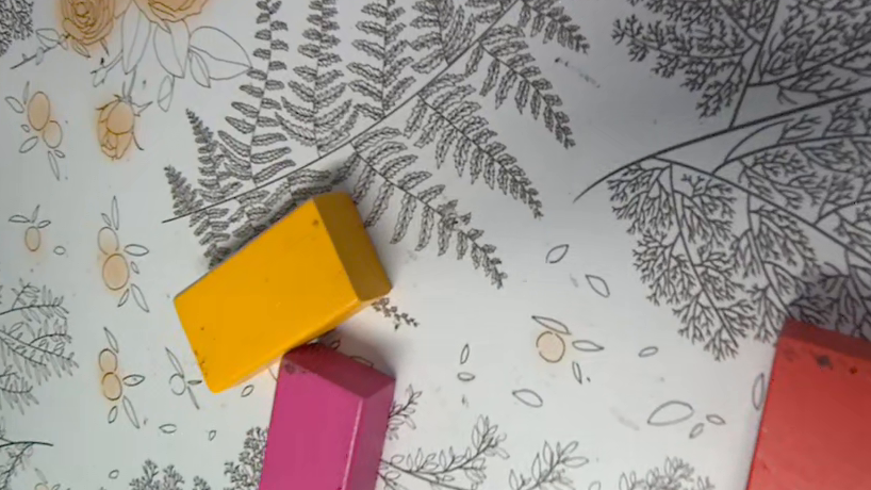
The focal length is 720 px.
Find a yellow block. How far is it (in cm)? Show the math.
Location: (299, 279)
Opposite edges: (250, 242), (308, 341)
Size in pixels = sqrt((308 - 250)^2 + (341 - 242)^2) = 115 px
Real size ≈ 3.0 cm
Depth = focal length * real size / size in pixels = 720 * 3.0 / 115 = 18.8 cm
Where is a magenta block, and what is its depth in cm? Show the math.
Location: (327, 430)
Opposite edges: (263, 468), (373, 489)
Size in pixels = sqrt((373 - 263)^2 + (489 - 468)^2) = 112 px
Real size ≈ 3.1 cm
Depth = focal length * real size / size in pixels = 720 * 3.1 / 112 = 19.9 cm
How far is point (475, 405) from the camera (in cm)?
18.7
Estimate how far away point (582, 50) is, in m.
0.169
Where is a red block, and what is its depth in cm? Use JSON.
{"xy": [853, 399], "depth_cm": 13.7}
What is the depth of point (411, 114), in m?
0.188
